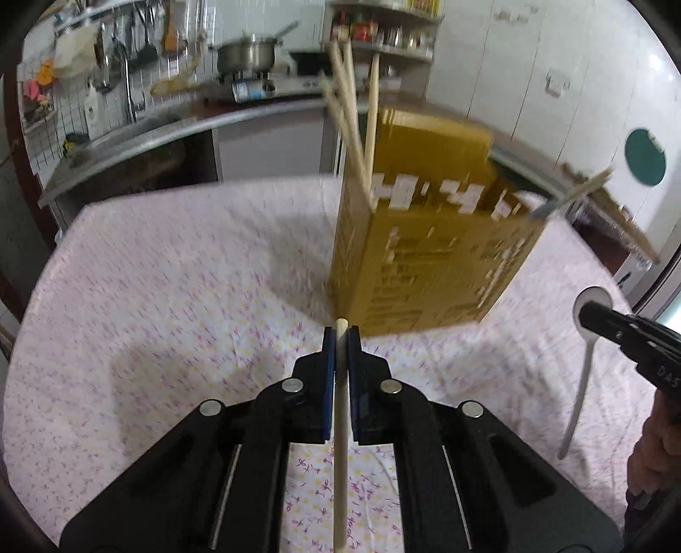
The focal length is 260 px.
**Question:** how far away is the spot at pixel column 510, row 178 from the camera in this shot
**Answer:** ~940 mm

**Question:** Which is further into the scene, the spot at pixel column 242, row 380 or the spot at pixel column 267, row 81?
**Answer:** the spot at pixel column 267, row 81

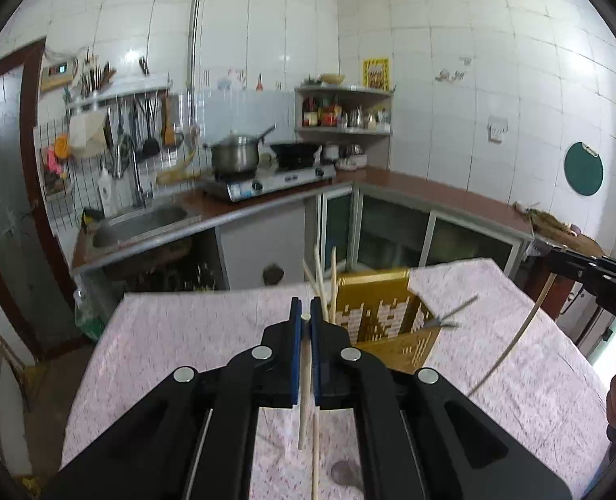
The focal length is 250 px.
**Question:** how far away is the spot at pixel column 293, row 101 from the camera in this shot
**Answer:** ~1620 mm

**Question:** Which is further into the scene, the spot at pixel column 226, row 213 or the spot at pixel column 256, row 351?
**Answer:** the spot at pixel column 226, row 213

